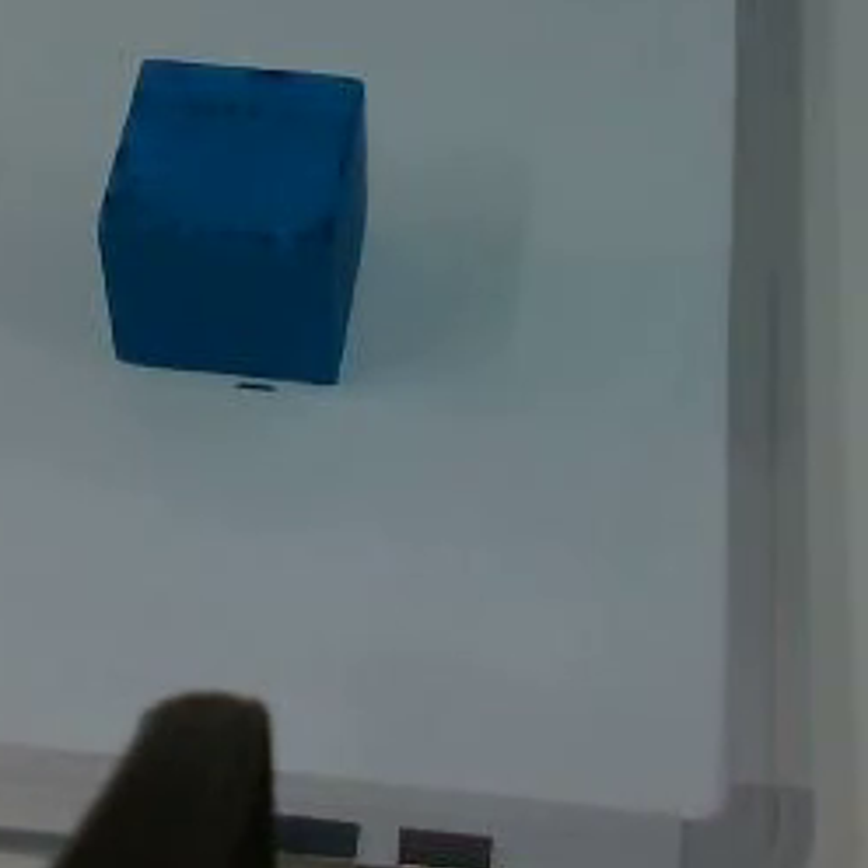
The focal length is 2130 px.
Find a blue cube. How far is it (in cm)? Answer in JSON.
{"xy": [232, 229], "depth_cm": 44.1}
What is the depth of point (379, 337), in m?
0.489
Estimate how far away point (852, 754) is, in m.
0.426
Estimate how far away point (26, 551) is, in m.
0.454
